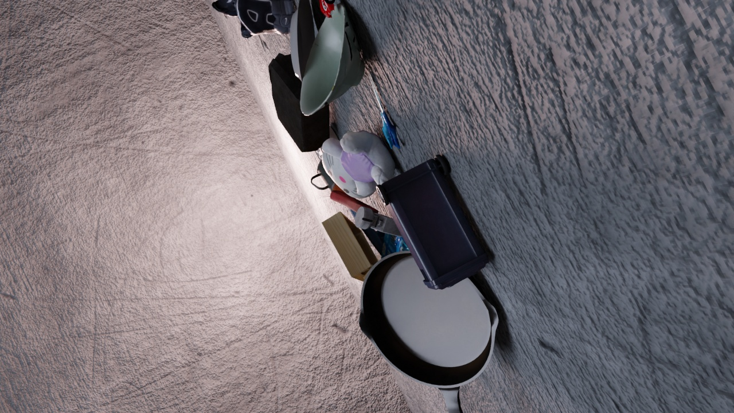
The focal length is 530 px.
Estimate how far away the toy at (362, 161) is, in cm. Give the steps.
Opposite edges: (330, 136), (375, 191)
True size across the view ≈ 13.0 cm
Size in the image = √((375 − 330)² + (191 − 136)²) = 71 px
Depth = focal length × true size ÷ size in the image = 530 × 13.0 ÷ 71 = 97.0 cm
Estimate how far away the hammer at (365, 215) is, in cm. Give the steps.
Opposite edges: (330, 197), (400, 236)
True size across the view ≈ 15.6 cm
Size in the image = √((400 − 330)² + (236 − 197)²) = 80 px
Depth = focal length × true size ÷ size in the image = 530 × 15.6 ÷ 80 = 103.3 cm
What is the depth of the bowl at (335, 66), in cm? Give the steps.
Opposite edges: (342, 4), (307, 115)
True size across the view ≈ 17.9 cm
Size in the image = √((342 − 307)² + (115 − 4)²) = 116 px
Depth = focal length × true size ÷ size in the image = 530 × 17.9 ÷ 116 = 81.8 cm
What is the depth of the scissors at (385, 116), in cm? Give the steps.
Opposite edges: (370, 71), (395, 148)
True size across the view ≈ 12.5 cm
Size in the image = √((395 − 370)² + (148 − 71)²) = 81 px
Depth = focal length × true size ÷ size in the image = 530 × 12.5 ÷ 81 = 81.8 cm
